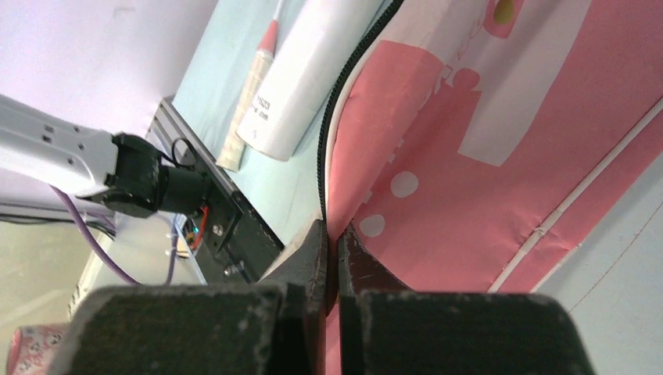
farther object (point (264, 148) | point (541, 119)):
point (264, 148)
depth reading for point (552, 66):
18.2 cm
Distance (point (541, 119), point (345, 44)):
20.5 cm
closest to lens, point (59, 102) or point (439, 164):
point (439, 164)
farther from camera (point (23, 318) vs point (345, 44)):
point (23, 318)
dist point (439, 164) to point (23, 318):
282.6 cm
